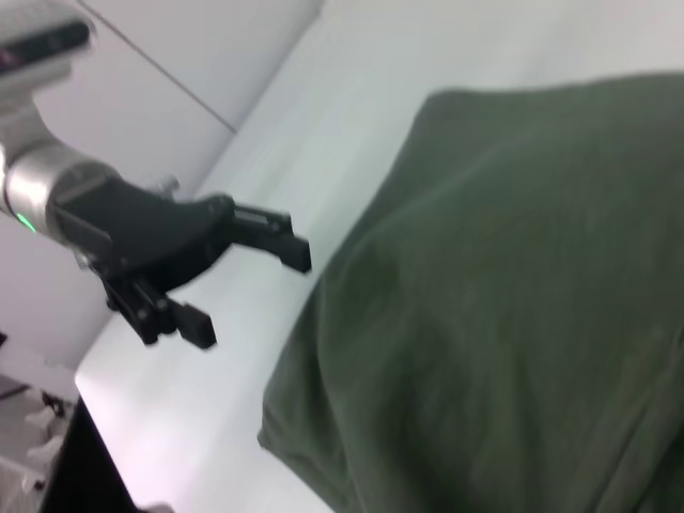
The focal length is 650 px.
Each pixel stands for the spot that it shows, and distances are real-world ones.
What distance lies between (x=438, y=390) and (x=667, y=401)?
0.316 ft

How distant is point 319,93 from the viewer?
76.6 cm

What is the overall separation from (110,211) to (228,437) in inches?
7.31

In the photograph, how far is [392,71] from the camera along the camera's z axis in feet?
2.08

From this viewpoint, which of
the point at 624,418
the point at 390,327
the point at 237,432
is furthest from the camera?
the point at 237,432

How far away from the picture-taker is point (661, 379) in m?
0.21

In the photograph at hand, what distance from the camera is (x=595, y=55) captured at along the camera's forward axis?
40.4cm

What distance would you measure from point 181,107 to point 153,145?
0.222 ft

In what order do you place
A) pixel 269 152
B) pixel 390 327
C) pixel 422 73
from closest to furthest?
pixel 390 327 < pixel 422 73 < pixel 269 152

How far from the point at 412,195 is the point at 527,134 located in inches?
3.07

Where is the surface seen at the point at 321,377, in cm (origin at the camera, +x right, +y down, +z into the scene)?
(-1.4, 6.2, 34.0)

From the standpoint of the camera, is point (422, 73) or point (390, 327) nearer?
point (390, 327)

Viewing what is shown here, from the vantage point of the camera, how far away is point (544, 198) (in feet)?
0.91

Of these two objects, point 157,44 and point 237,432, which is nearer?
point 237,432

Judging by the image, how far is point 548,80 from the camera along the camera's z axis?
0.43 m

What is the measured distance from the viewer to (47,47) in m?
0.41

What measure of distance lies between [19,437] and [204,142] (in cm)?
244.4

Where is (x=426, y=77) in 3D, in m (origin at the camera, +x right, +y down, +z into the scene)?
(0.069, -0.160, 0.569)

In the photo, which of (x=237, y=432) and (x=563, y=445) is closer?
(x=563, y=445)

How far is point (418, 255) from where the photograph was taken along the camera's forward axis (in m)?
0.32

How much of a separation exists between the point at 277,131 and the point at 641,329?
0.64 metres

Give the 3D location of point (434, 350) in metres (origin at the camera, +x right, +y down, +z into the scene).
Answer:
(0.039, 0.040, 0.290)

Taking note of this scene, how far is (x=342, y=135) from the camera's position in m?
0.64
